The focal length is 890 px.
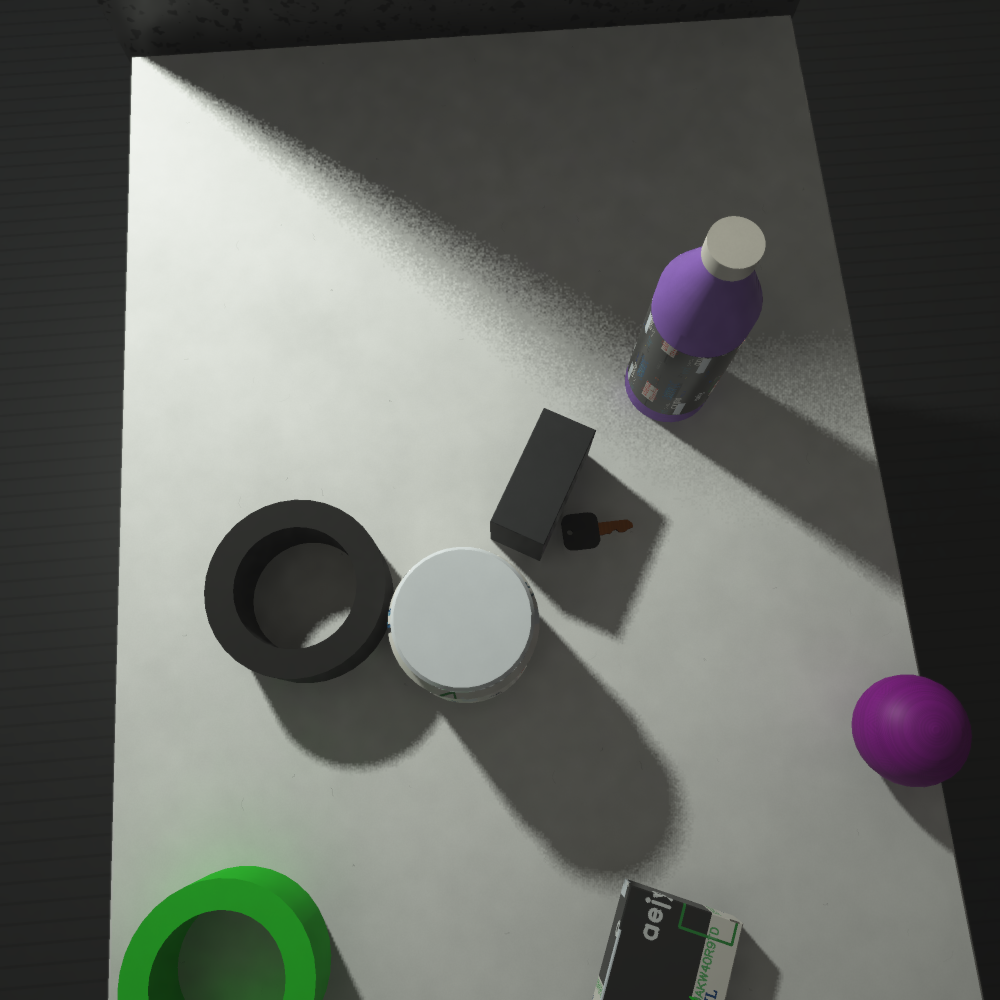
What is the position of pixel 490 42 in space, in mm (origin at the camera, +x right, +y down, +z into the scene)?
(-8, -363, 709)

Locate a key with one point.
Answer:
(588, 530)

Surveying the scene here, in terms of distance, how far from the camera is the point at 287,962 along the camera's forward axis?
49.8 centimetres

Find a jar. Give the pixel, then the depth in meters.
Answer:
(463, 624), 0.499 meters

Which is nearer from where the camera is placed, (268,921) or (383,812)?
(268,921)

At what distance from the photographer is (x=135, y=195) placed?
2.208 ft

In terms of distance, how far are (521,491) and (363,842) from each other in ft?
0.791

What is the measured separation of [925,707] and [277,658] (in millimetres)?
383

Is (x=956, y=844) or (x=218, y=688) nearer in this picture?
(x=218, y=688)

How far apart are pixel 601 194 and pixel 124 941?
1.971ft

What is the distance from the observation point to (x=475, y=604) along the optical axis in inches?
19.75

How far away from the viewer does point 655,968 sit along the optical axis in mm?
519

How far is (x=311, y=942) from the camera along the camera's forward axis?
503 mm

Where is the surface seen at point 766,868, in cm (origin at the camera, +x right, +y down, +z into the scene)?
(16.6, 23.0, 55.6)

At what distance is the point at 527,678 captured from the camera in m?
0.585

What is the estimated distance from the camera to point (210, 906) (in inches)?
19.88

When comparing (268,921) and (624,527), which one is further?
(624,527)

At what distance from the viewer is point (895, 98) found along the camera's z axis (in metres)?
1.609

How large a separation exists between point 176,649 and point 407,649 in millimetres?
187
